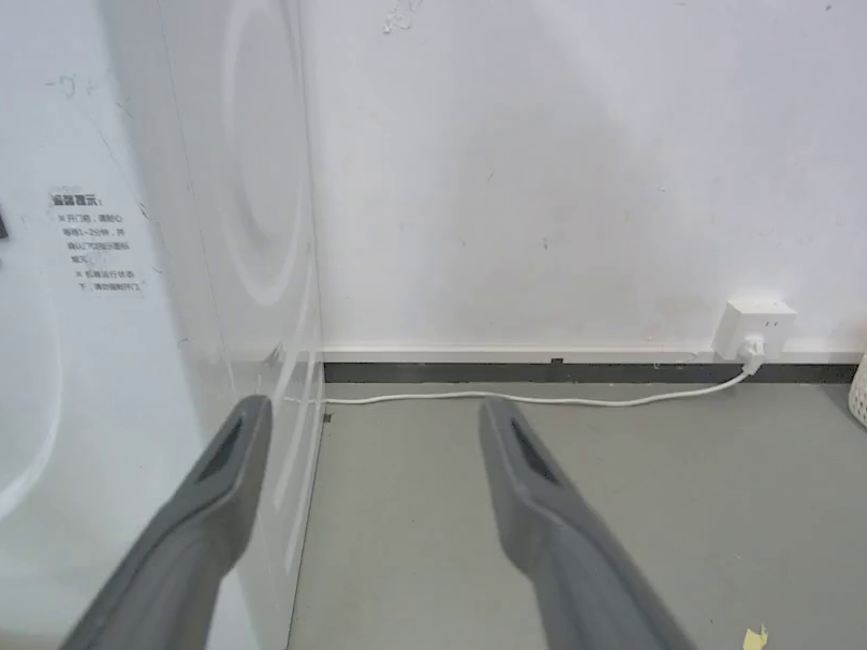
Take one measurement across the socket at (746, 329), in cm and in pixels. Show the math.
True size ≈ 10.9 cm
Edge pixels: (718, 329), (791, 331)
Apparent size = √((791 - 718)² + (331 - 329)²) = 73 px
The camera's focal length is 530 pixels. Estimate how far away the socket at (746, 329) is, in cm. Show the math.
Distance = focal length × true size / apparent size = 530 × 10.9 / 73 = 79.1 cm
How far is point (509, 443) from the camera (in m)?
0.098
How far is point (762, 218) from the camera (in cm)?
74.0
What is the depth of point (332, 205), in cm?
76.4
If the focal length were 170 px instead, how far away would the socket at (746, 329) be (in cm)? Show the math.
Distance = focal length × true size / apparent size = 170 × 10.9 / 73 = 25.4 cm
